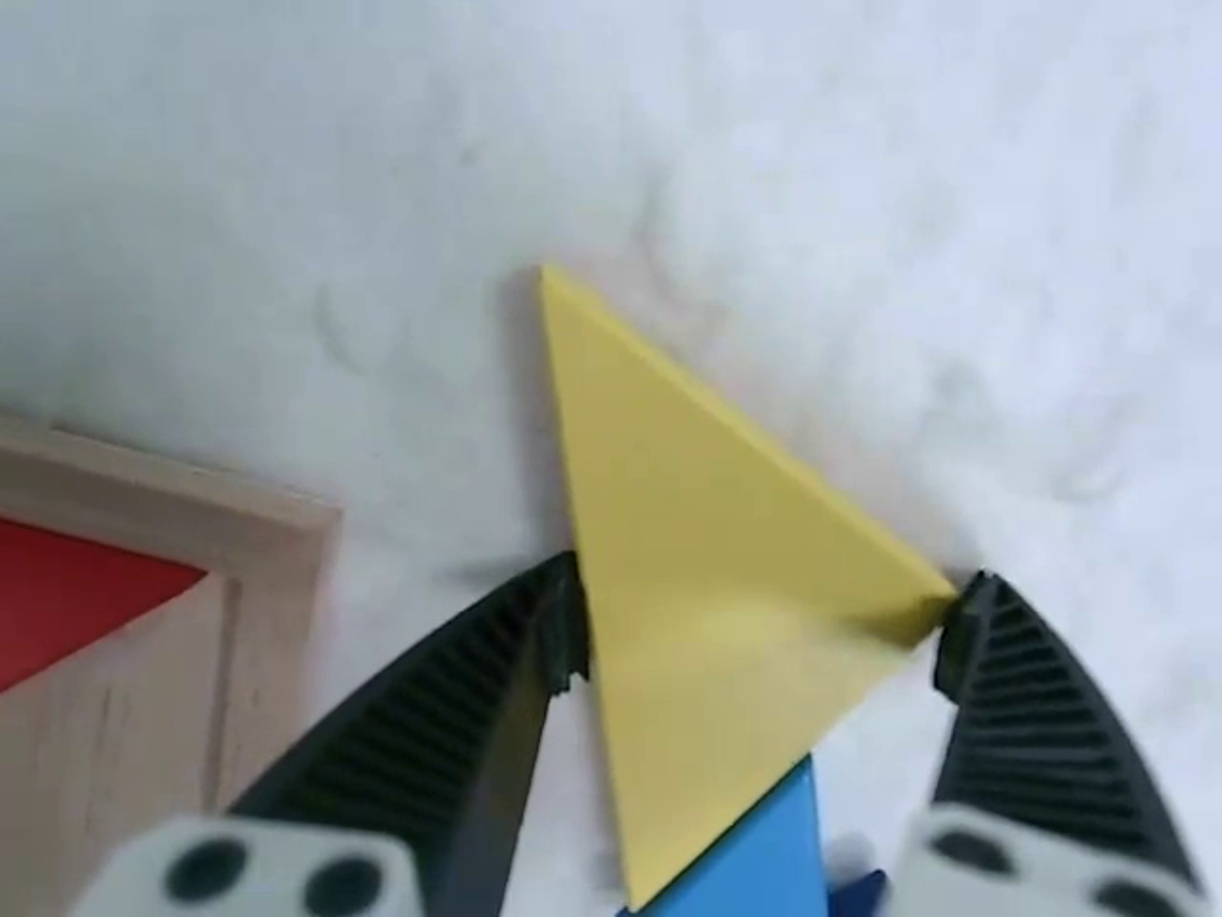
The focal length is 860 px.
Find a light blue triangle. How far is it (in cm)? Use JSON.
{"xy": [760, 870], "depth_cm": 13.3}
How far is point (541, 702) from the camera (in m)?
0.113
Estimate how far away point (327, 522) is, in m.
0.113
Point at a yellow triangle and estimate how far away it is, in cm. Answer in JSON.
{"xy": [753, 602], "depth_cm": 11.7}
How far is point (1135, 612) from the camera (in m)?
0.118
